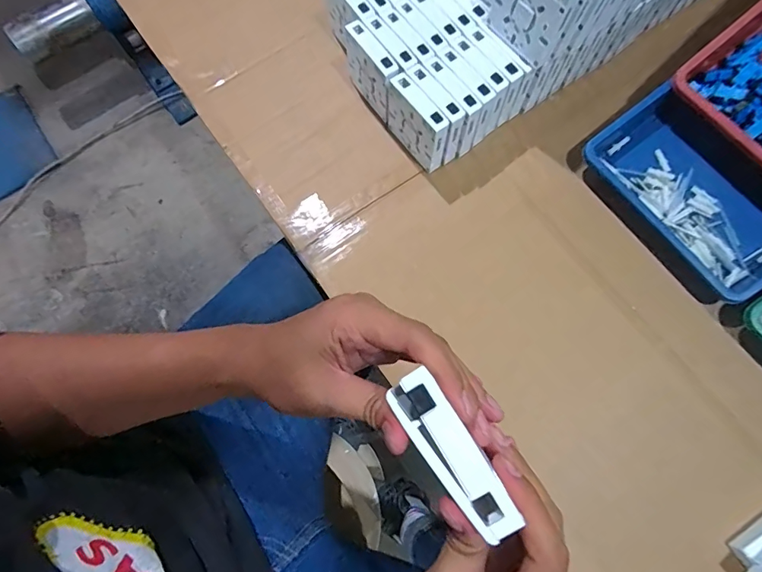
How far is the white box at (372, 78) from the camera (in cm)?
55.1
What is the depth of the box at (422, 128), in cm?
52.8
